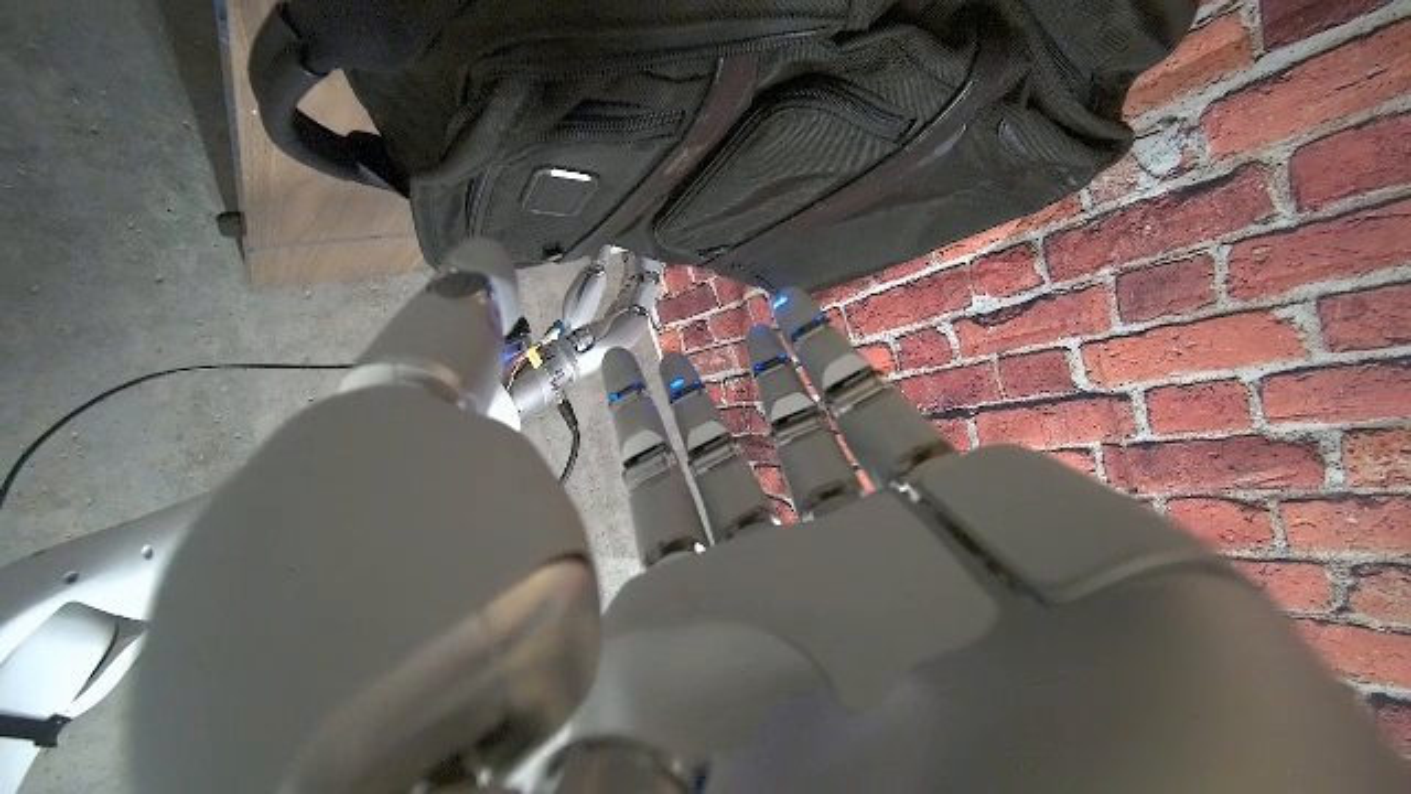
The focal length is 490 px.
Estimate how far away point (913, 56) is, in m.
0.22
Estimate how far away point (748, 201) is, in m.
0.34
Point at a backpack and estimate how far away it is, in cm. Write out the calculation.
Position in the image: (777, 142)
Edges: (281, 145), (1127, 145)
Span in the image = 1127 − 281 = 846 px
Real span ≈ 45.5 cm
Distance = focal length × real span ÷ span in the image = 490 × 45.5 ÷ 846 = 26.4 cm
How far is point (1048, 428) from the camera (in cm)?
69.3
